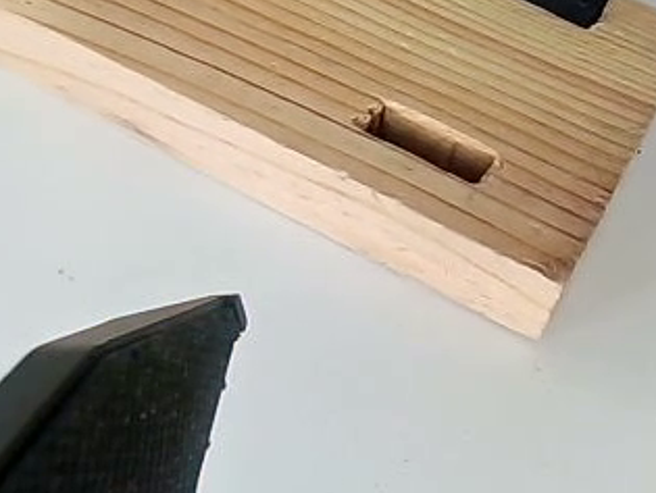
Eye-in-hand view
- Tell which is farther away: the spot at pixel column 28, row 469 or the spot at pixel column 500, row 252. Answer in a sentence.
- That's the spot at pixel column 500, row 252.
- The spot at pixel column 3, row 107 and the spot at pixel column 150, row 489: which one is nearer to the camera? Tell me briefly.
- the spot at pixel column 150, row 489
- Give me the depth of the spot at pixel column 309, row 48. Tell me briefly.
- 19.9cm.
